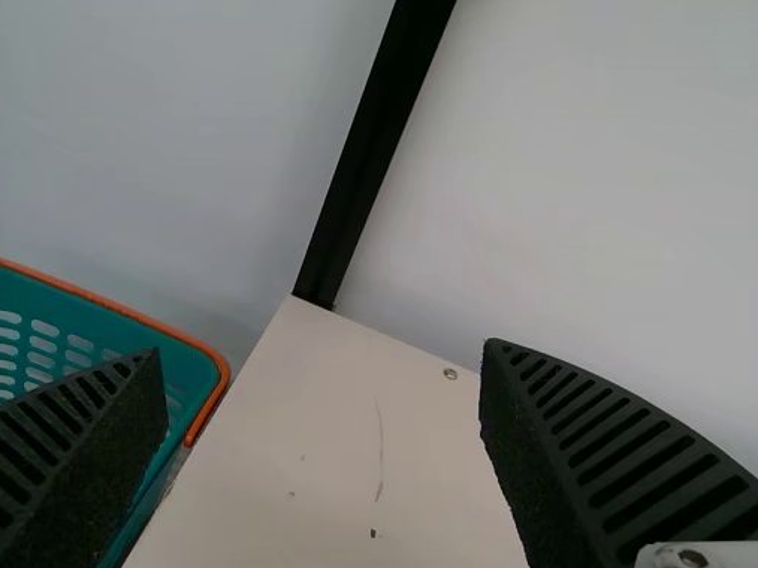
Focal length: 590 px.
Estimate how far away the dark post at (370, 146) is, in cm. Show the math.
Real span ≈ 3.9 cm
Endpoints: (346, 137), (392, 155)
Apparent span = √((392 − 346)² + (155 − 137)²) = 49 px
Depth = focal length × real span / apparent span = 590 × 3.9 / 49 = 47.0 cm
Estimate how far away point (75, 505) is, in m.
0.10
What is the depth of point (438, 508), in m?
0.41
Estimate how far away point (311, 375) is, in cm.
46.6
